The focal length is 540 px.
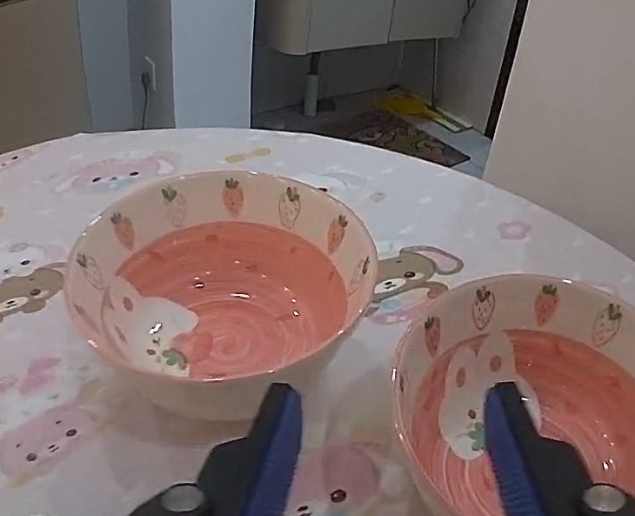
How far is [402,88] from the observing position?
7.729ft

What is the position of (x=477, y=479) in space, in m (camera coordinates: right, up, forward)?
(0.060, -0.086, 0.187)

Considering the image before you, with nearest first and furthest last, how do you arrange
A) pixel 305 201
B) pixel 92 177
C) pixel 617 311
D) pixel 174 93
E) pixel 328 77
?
pixel 617 311, pixel 305 201, pixel 92 177, pixel 174 93, pixel 328 77

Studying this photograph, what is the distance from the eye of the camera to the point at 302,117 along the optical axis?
81.72 inches

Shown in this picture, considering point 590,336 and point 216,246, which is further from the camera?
point 216,246

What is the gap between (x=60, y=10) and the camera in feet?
3.221

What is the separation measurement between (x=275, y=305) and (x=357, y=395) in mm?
58

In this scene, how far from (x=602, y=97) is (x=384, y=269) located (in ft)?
0.933

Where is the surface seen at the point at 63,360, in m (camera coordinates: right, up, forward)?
(-0.123, -0.048, 0.233)

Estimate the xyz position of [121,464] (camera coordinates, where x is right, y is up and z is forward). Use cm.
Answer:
(-8.1, -8.2, 19.5)

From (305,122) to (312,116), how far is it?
0.065 metres

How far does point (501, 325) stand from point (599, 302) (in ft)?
0.139

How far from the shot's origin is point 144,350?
0.227m

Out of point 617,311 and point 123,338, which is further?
point 123,338

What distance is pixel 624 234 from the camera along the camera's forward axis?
1.425 feet

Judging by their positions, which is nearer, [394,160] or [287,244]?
[287,244]

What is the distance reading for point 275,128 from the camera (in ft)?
6.519

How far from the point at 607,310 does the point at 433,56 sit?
2.174 m

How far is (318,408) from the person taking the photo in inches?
8.75

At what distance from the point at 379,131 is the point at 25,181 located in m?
1.805

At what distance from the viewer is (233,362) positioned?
0.230 metres

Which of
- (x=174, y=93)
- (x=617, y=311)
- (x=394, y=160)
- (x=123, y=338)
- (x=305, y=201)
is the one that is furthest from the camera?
(x=174, y=93)

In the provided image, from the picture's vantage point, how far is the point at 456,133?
208.5 centimetres
